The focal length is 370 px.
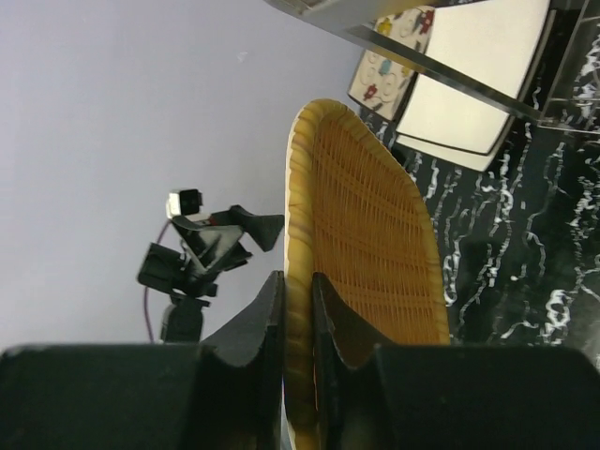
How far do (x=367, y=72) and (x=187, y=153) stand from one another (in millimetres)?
437

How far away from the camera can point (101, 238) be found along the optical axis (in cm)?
78.6

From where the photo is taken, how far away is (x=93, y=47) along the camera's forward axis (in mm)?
701

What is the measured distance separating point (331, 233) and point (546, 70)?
463mm

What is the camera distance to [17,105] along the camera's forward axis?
0.678 metres

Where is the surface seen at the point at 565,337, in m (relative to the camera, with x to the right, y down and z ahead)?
(0.296, 0.122, 0.410)

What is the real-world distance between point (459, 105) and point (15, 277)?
35.30 inches

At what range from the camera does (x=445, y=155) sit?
58.0 cm

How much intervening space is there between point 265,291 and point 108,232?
0.789 m

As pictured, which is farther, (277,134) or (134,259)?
(277,134)

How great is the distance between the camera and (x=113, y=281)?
0.817m

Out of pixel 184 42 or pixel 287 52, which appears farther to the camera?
pixel 287 52

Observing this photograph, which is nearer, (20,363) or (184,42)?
(20,363)

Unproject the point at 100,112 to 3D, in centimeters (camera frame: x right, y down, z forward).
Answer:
(-40.8, -23.5, 73.1)

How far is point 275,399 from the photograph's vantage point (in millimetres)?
78

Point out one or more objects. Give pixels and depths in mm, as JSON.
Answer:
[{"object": "orange-tan woven plate", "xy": [375, 234], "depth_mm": 231}]

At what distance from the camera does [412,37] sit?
27.06 inches

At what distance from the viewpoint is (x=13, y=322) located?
2.498 ft
